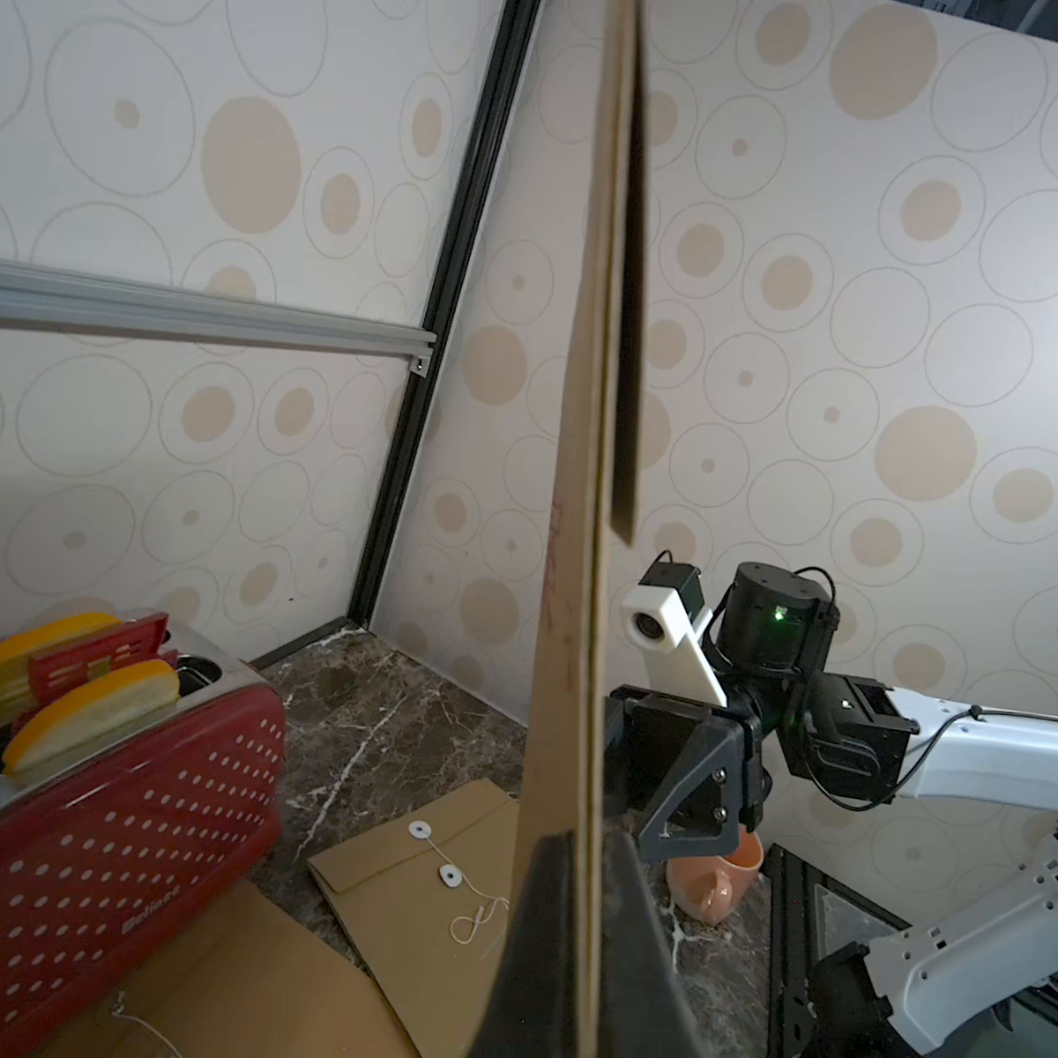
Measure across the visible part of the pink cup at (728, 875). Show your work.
True size ~ 11.1 cm
Endpoints: (674, 901), (763, 859)
Size in the image = sqrt((763 - 674)**2 + (901 - 859)**2) = 98 px
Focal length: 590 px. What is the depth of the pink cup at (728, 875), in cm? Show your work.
Depth = focal length * true size / size in the image = 590 * 11.1 / 98 = 66.8 cm
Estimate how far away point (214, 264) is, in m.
0.546
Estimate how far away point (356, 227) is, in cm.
68.1
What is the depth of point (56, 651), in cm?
37.3
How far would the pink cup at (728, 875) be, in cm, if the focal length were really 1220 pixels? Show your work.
Depth = focal length * true size / size in the image = 1220 * 11.1 / 98 = 138.2 cm
